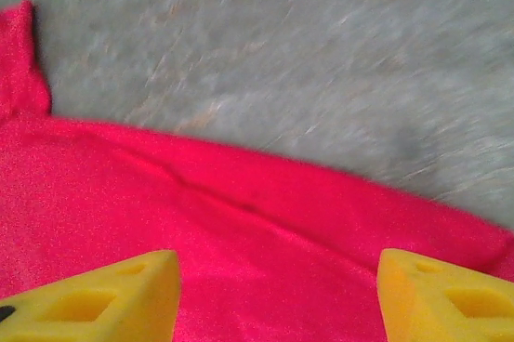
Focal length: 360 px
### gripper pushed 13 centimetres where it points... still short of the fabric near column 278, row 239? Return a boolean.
false

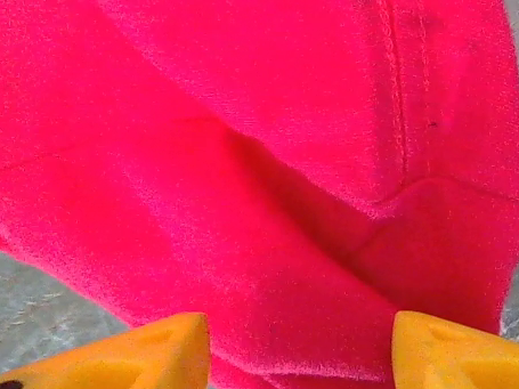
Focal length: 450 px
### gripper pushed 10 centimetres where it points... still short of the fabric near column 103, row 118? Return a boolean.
false

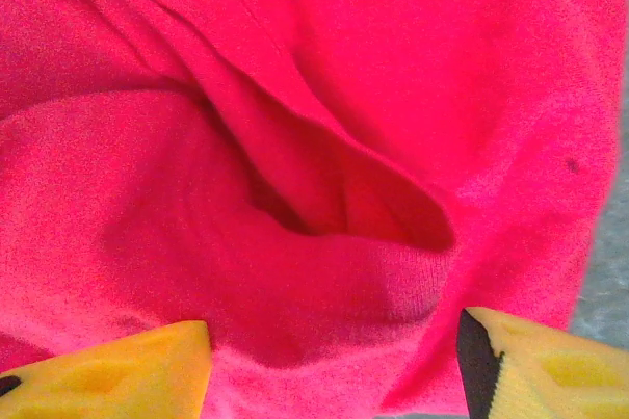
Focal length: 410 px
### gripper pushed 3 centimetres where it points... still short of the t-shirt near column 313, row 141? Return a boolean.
true

